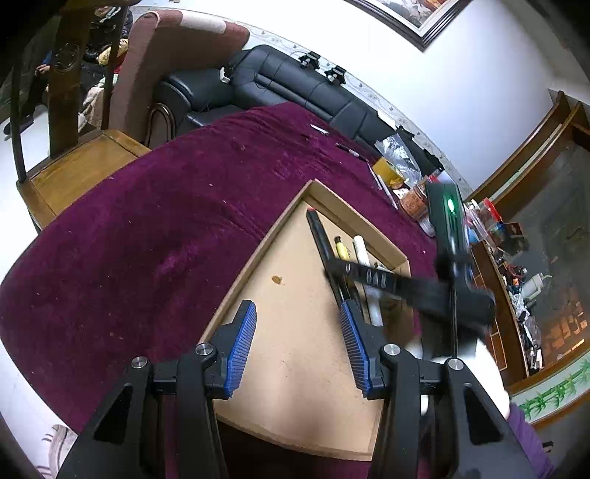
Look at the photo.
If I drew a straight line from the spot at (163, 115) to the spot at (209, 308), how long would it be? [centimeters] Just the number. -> 128.1
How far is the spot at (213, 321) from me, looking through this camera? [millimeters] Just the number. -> 133
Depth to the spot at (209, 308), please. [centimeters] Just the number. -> 17.0
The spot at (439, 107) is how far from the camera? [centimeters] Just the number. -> 121.9
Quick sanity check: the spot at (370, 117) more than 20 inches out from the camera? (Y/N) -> Y
